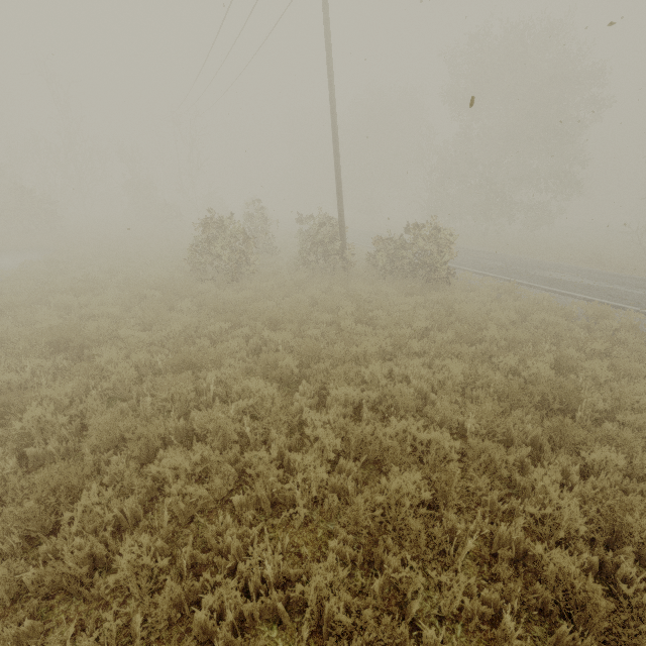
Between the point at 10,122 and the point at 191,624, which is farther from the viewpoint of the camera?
the point at 10,122

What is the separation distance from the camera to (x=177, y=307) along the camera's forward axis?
1047cm

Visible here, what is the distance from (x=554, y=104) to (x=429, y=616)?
31.0 meters

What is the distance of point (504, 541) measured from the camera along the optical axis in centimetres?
366

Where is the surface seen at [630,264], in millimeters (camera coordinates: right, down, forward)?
(18764, -3543, 19719)

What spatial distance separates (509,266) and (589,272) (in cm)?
401

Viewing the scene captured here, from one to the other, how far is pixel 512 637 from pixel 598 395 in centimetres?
473

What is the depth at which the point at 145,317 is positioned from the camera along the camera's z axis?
8.90m

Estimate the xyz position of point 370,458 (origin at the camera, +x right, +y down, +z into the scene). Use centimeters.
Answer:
(73, 207, 493)

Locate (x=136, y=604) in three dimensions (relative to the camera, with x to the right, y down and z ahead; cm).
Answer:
(-174, 262, 301)

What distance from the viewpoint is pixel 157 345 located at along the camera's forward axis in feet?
26.6

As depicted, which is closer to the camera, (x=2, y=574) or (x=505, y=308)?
(x=2, y=574)

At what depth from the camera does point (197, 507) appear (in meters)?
3.95

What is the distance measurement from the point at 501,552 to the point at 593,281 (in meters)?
16.2

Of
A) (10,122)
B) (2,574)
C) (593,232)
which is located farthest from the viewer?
(10,122)

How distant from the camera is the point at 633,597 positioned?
324cm

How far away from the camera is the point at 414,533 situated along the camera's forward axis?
3426 mm

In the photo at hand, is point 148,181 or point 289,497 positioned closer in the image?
point 289,497

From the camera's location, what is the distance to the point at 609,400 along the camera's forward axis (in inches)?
227

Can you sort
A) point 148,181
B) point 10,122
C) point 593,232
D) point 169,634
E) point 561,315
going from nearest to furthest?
point 169,634
point 561,315
point 148,181
point 593,232
point 10,122

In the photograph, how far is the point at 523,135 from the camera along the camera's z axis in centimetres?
2398
